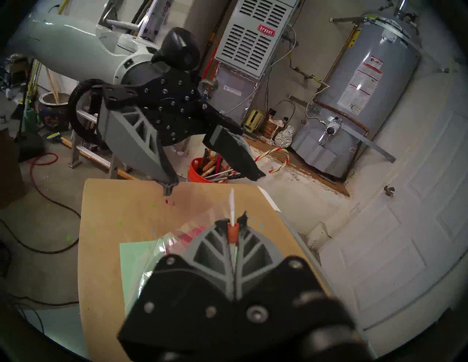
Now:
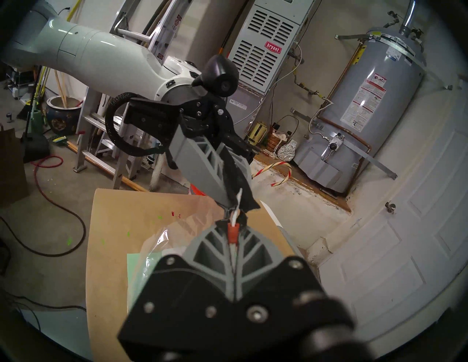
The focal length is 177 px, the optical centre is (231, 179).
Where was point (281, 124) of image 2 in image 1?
[278, 110]
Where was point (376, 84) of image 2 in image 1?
[372, 66]
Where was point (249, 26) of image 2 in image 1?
[240, 9]
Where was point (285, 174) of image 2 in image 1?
[282, 160]
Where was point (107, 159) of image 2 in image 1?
[103, 152]
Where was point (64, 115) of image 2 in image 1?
[56, 111]
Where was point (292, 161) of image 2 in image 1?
[290, 147]
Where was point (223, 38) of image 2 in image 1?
[215, 24]
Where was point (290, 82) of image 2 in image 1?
[285, 66]
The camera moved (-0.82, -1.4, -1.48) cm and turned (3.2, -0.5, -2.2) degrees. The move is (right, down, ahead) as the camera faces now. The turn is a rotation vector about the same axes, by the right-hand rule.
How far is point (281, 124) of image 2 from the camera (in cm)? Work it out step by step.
Same point in image 1: (278, 110)
Lens distortion: small
With the camera's turn undone = (278, 110) rotated by (-3.2, 0.5, 2.2) degrees = (281, 123)
Shift in y = 123 - 124 = -1 px, too small to triangulate
Estimated depth ~ 185.4 cm
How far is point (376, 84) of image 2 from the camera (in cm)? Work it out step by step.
Same point in image 1: (372, 66)
Lens distortion: too large to triangulate
Estimated depth ~ 116.5 cm
